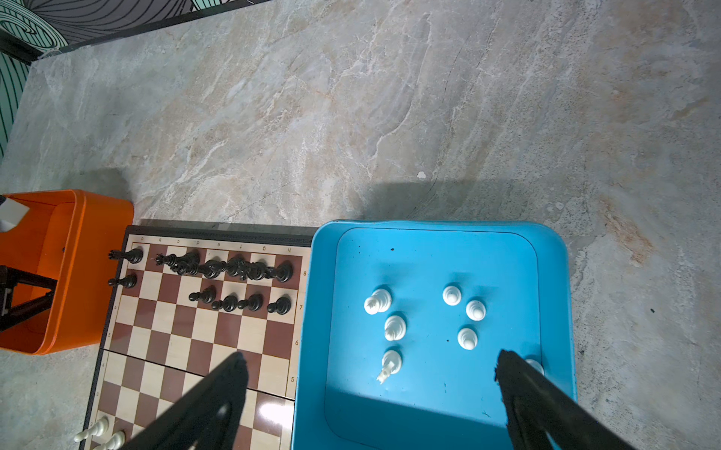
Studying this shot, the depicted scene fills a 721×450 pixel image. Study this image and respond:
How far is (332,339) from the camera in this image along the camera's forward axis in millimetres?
250

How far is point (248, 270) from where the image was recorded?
25.0 cm

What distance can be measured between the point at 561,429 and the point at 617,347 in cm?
19.5

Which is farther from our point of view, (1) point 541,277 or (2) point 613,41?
(2) point 613,41

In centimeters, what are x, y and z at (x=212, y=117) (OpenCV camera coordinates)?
(-21.9, -13.6, 35.2)

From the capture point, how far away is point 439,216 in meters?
0.24

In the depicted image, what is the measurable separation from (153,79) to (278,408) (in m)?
0.48

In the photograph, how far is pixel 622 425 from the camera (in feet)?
0.61

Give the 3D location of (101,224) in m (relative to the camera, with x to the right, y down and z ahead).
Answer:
(-0.346, 0.003, 0.326)

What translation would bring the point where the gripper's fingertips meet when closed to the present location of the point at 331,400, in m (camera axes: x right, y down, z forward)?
(-0.036, 0.108, 0.146)

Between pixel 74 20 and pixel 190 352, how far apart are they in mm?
621

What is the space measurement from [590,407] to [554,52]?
0.29 metres

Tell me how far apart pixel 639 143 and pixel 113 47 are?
0.75 m

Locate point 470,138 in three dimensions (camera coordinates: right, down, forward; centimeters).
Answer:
(9.8, -7.7, 25.1)

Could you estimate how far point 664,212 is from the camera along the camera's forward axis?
0.654 ft

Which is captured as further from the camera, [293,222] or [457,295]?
[293,222]

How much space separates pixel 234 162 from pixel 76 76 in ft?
1.38

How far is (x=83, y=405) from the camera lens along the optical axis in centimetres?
32.6

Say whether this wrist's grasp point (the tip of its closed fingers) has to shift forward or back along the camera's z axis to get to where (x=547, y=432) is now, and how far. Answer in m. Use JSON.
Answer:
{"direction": "back", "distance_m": 0.026}

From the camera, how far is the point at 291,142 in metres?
0.31

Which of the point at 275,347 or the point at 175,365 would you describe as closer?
the point at 275,347

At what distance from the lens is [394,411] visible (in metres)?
0.22

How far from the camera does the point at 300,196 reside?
0.29 m

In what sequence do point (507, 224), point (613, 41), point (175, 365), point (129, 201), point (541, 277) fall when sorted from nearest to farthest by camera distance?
1. point (507, 224)
2. point (541, 277)
3. point (613, 41)
4. point (175, 365)
5. point (129, 201)

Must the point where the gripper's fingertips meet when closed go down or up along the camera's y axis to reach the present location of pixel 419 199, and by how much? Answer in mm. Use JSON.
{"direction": "up", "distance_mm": 71}

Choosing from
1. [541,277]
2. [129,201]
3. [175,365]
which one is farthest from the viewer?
[129,201]

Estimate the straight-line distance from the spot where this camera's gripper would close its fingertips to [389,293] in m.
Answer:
0.15
